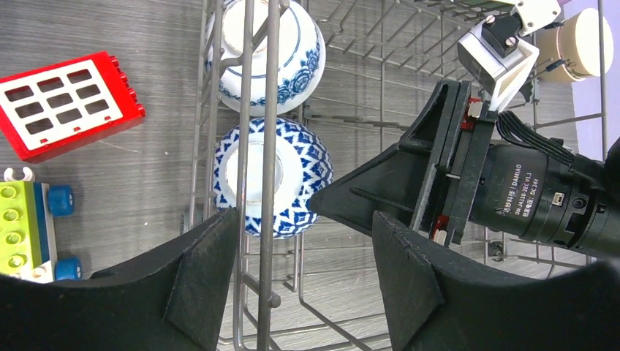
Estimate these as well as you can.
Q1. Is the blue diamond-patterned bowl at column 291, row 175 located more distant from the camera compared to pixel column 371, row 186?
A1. yes

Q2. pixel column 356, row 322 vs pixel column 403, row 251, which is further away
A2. pixel column 356, row 322

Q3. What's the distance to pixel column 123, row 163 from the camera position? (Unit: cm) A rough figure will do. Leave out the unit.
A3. 31

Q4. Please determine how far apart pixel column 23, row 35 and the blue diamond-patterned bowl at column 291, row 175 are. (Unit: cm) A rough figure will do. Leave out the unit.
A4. 27

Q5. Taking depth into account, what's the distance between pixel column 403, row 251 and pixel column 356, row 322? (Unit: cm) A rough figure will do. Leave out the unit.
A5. 35

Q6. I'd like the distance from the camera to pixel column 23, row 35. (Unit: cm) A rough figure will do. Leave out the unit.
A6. 28

